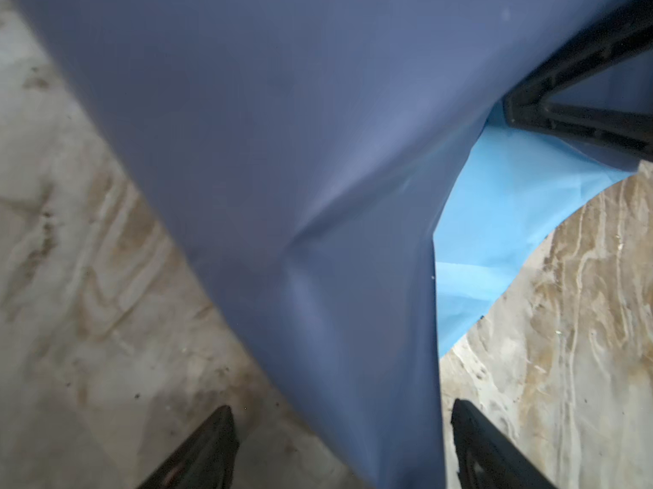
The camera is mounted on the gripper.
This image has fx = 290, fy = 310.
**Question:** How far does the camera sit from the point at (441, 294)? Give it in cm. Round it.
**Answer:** Somewhere near 12 cm.

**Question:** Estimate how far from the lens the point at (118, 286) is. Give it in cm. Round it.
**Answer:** 10 cm from the camera.

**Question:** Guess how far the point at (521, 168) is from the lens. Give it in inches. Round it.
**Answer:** I'd estimate 5 in.

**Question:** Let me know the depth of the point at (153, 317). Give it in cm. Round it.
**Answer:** 10 cm or so.

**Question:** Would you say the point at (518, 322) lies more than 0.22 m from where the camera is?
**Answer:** No

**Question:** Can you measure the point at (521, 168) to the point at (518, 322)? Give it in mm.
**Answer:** Best guess: 68 mm.

